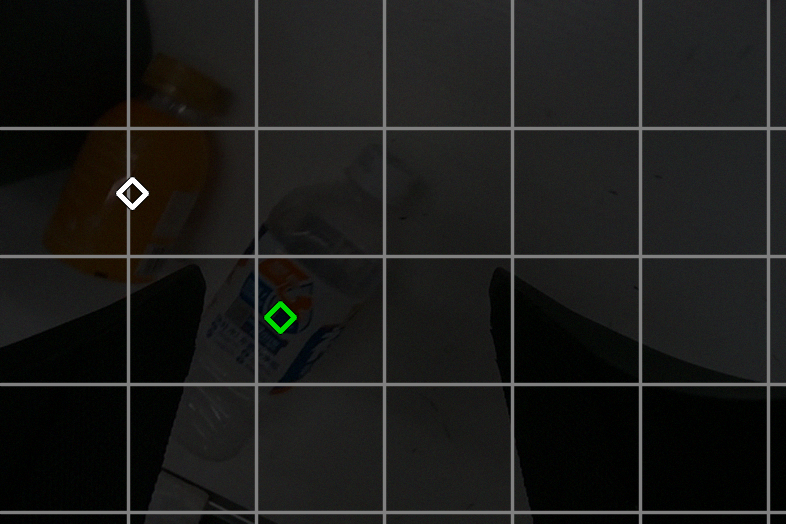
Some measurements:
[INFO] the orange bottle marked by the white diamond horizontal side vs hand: Left
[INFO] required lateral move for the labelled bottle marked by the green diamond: Left
